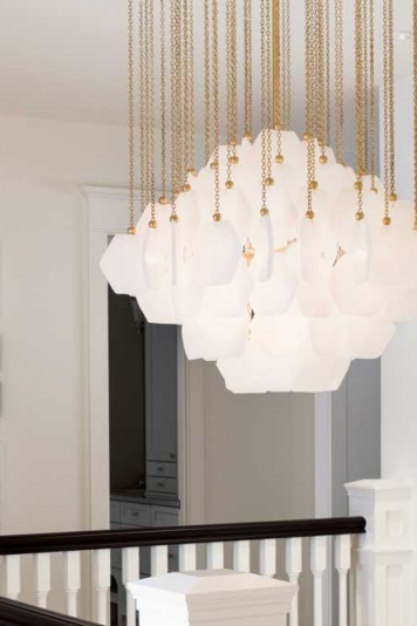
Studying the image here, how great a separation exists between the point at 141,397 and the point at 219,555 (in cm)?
399

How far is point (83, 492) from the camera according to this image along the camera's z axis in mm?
5972

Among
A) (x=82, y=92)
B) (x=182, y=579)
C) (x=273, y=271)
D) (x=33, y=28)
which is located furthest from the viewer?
(x=82, y=92)

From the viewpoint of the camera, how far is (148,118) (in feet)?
19.3

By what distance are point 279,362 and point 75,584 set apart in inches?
57.8

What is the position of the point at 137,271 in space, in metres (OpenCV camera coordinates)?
(-0.17, -0.10, 3.31)

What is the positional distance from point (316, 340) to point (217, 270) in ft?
1.37

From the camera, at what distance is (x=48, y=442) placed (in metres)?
5.91

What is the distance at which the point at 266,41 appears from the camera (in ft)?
14.9

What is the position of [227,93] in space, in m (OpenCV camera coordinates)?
(0.08, -0.88, 5.46)

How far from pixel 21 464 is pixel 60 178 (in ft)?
4.22

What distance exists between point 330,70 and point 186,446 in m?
2.63

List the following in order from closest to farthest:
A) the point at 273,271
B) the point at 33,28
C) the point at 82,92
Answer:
the point at 273,271, the point at 33,28, the point at 82,92

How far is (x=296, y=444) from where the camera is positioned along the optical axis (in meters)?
6.81

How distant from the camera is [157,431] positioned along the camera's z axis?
26.4 ft

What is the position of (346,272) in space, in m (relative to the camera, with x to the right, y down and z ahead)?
(0.31, -0.09, 3.08)

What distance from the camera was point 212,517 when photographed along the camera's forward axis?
725cm

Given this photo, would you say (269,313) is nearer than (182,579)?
No

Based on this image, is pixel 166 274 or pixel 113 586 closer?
pixel 166 274

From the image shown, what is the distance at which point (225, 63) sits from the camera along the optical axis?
507 cm

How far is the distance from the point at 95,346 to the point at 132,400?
2565 mm

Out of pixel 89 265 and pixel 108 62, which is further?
pixel 89 265

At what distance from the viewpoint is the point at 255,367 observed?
3395 millimetres
